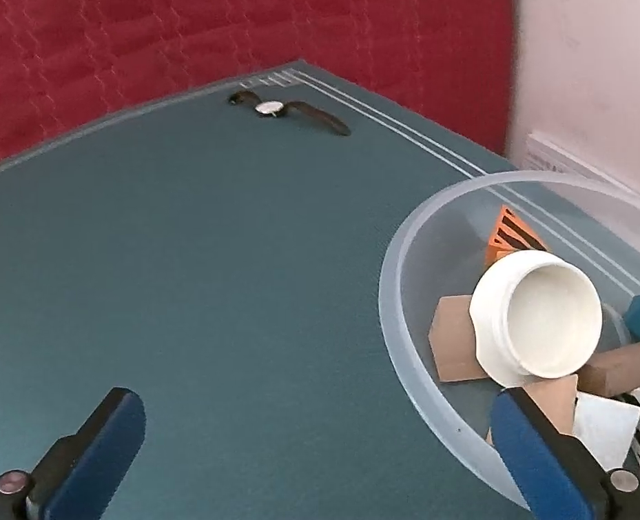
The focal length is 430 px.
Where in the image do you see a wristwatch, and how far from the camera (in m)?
(288, 111), 0.429 m

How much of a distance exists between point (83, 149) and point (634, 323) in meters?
0.533

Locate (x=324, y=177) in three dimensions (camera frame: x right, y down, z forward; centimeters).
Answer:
(0.3, -6.4, 32.8)

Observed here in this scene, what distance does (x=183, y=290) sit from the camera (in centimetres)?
24.3

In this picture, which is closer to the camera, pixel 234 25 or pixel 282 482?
pixel 282 482

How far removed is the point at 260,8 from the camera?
20.94 inches

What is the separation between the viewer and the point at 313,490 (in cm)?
15.0

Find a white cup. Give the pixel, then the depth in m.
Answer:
(546,321), 0.164 m

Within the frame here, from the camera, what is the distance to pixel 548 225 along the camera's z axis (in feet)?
0.817

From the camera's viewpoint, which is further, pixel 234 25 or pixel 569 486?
pixel 234 25

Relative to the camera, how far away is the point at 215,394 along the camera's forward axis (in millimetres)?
187

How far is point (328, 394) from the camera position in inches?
7.23

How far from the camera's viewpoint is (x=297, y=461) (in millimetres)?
161

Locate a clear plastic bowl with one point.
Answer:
(395,307)

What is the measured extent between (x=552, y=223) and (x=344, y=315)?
5.97 inches

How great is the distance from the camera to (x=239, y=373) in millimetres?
196

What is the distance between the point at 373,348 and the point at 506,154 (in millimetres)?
892

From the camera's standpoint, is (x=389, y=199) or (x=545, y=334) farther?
(x=389, y=199)

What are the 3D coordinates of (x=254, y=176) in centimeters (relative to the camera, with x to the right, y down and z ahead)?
(-5.3, -6.7, 33.6)

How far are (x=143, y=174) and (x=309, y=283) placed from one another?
8.59 inches
